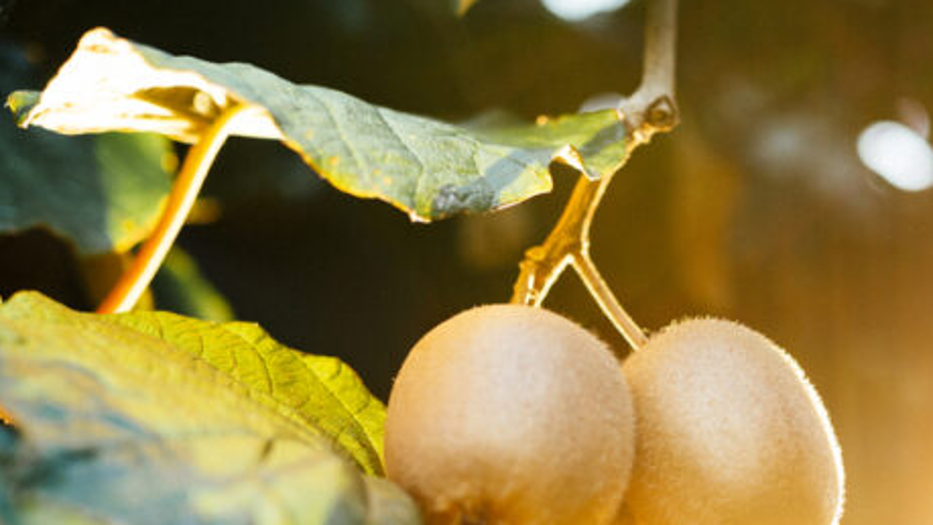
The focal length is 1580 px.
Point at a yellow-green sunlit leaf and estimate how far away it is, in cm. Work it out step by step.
Location: (322, 127)
Edges: (17, 96), (608, 169)
Size in pixels = √((608 - 17)² + (169 - 96)²) = 595 px
Physical size ≈ 12.1 cm
Distance from the camera = focal length · physical size / size in pixels = 1580 · 12.1 / 595 = 32.1 cm
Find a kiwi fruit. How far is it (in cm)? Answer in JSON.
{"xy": [511, 440], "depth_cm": 31.0}
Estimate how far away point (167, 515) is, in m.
0.251
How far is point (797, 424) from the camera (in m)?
0.349
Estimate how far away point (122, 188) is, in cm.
43.9
